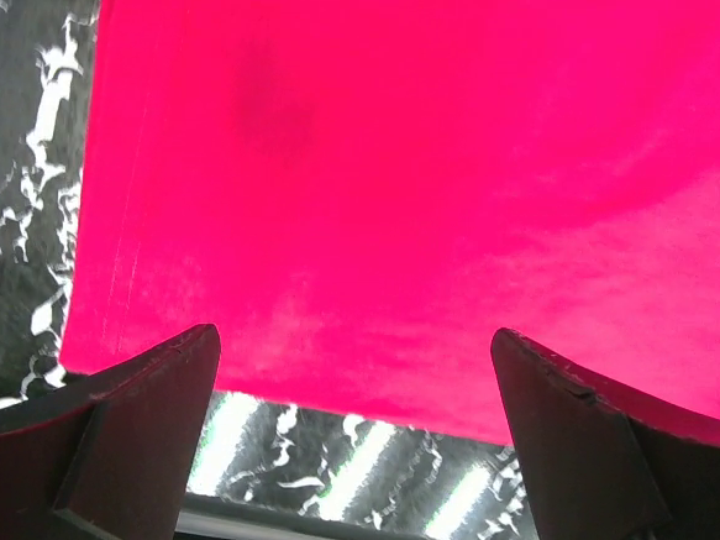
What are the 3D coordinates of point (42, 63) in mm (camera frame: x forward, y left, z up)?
(153, 101, 66)

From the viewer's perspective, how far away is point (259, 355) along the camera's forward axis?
0.706 ft

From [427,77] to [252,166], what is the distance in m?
0.070

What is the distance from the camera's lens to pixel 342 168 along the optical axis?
0.595 ft

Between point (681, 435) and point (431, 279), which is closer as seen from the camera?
point (681, 435)

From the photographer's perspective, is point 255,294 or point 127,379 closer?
point 127,379

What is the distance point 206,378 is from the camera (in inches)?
5.41

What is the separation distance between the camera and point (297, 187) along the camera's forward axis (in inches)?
7.18

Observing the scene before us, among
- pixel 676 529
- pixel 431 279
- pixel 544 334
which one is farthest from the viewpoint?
pixel 544 334

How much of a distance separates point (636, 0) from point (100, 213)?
206mm

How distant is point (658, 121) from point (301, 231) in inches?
5.78

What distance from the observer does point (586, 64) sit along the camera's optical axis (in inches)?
6.90

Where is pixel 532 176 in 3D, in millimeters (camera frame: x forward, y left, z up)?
(193, -69, 37)

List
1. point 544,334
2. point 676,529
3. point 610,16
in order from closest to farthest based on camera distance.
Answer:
point 676,529
point 610,16
point 544,334

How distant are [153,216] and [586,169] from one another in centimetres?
17.0

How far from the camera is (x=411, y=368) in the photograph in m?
0.230

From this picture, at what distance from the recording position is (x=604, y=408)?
8.5cm

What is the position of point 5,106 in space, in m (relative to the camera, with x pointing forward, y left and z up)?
(0.157, 0.116, 0.053)

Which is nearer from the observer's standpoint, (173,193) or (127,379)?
(127,379)

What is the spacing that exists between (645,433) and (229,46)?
156 mm

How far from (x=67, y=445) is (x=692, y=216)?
24.2 centimetres

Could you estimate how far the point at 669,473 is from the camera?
6.5cm

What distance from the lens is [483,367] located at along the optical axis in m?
0.236
